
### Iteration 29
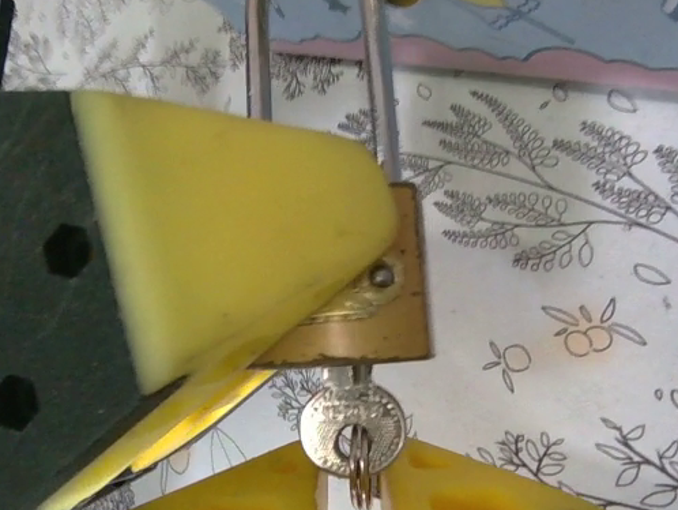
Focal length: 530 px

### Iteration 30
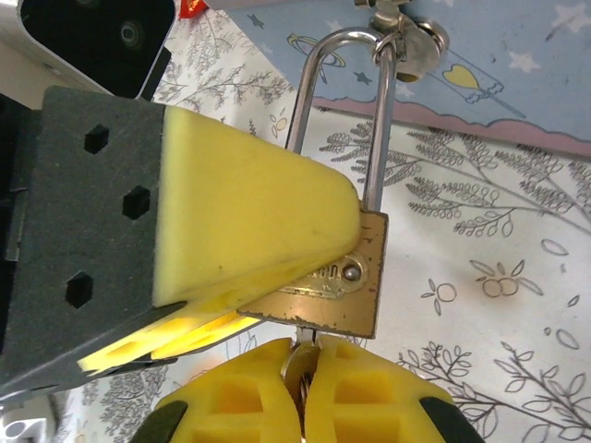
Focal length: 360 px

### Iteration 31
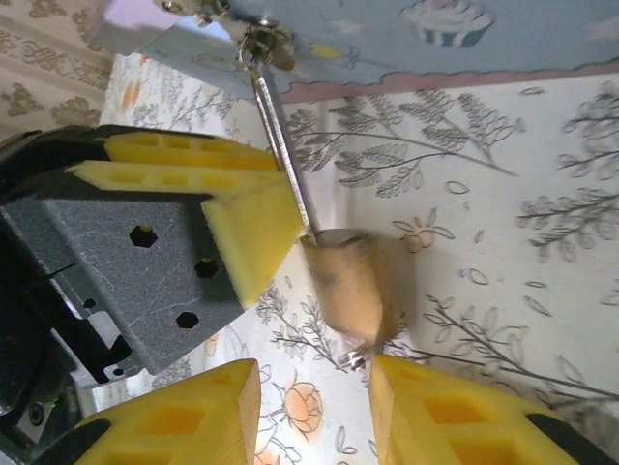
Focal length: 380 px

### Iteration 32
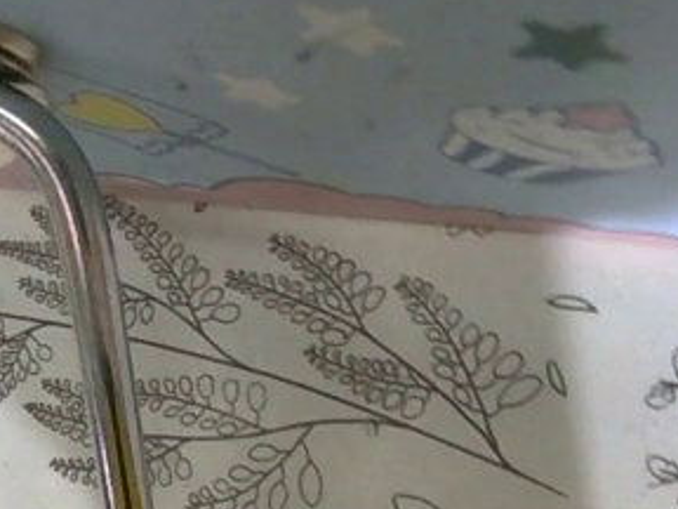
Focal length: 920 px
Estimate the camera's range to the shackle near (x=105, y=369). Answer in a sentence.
It's 7.4 centimeters away.
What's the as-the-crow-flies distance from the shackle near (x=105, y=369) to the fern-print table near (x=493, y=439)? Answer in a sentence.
My estimate is 4.4 centimeters.
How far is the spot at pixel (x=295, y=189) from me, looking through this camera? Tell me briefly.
10.0 centimeters.
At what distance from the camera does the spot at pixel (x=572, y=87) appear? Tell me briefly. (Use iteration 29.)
Approximately 11.6 centimeters.
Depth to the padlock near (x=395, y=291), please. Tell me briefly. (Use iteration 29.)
Looks like 7.3 centimeters.
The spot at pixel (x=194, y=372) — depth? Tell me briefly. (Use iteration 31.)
About 19.1 centimeters from the camera.
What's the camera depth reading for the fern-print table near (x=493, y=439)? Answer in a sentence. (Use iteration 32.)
It's roughly 9.8 centimeters from the lens.
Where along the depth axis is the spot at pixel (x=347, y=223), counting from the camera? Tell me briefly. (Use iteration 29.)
6.8 centimeters from the camera.
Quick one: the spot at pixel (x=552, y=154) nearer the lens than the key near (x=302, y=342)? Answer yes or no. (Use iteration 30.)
No.
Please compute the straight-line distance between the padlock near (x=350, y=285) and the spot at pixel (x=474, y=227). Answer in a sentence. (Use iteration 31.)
It's about 3.4 centimeters.
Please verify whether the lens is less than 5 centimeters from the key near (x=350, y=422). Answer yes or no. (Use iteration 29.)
No.
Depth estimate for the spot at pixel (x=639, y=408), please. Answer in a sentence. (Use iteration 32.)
I'd estimate 9.6 centimeters.
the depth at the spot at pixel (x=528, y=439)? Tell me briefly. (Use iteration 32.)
Roughly 9.8 centimeters from the viewpoint.
